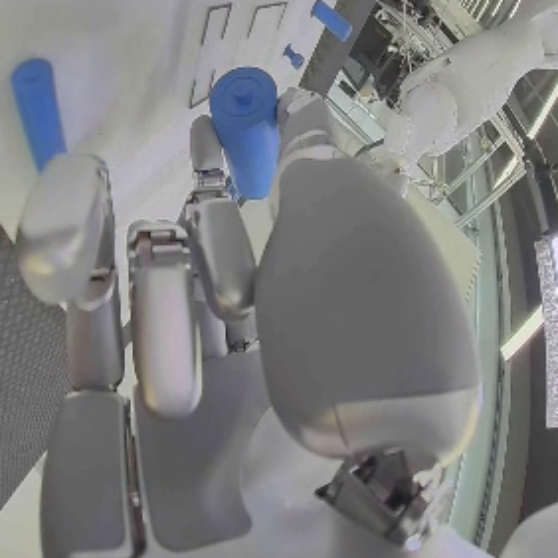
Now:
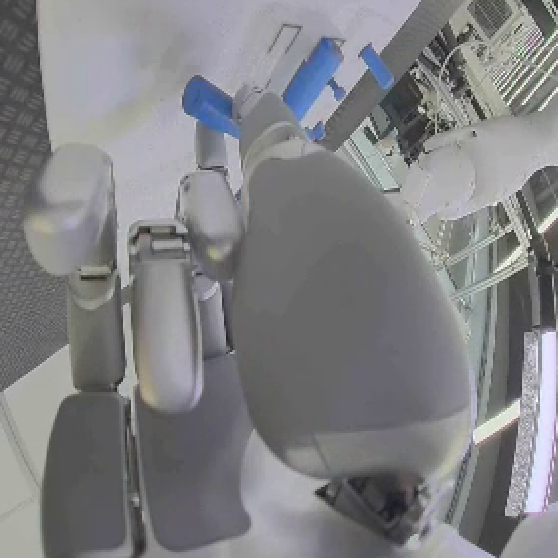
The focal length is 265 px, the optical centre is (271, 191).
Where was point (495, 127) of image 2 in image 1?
[469, 48]
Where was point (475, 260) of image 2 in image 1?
[473, 181]
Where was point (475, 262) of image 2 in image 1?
[474, 183]
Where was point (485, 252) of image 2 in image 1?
[482, 171]
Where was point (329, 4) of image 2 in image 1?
out of view
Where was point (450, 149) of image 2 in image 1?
[427, 84]
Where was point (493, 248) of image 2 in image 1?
[489, 165]
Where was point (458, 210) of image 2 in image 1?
[446, 144]
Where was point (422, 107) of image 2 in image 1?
[393, 46]
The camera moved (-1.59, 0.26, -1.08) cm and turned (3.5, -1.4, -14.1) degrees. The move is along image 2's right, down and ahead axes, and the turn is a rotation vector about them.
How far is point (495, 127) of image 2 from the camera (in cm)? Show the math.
In image 1: (469, 48)
Lens distortion: too large to triangulate
Depth ~ 32.1 cm
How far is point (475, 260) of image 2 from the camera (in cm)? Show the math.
In image 1: (473, 181)
Lens distortion: too large to triangulate
Depth ~ 196.6 cm
